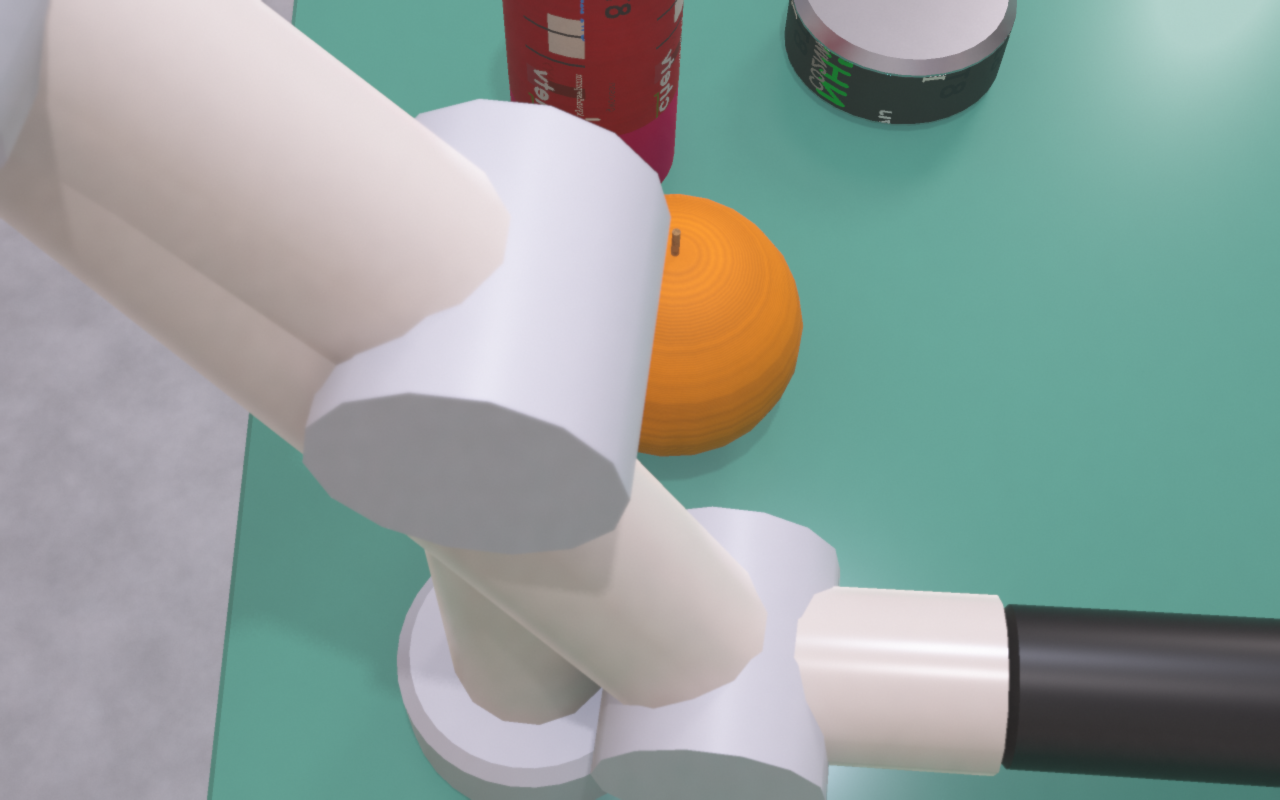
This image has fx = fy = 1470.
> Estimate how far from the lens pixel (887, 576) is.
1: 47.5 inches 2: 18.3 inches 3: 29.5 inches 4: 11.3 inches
2: 18.3 inches
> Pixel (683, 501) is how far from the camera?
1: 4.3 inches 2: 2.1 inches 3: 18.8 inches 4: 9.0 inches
3: 18.8 inches
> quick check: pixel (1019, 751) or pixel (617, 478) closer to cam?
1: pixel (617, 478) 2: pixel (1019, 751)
1: pixel (617, 478)
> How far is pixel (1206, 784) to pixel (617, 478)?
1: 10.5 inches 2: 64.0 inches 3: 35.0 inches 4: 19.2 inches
1: 10.5 inches
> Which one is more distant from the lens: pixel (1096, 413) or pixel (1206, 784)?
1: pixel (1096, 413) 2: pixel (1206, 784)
1: pixel (1096, 413)
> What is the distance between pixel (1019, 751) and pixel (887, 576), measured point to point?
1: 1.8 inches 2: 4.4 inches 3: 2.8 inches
2: 4.4 inches
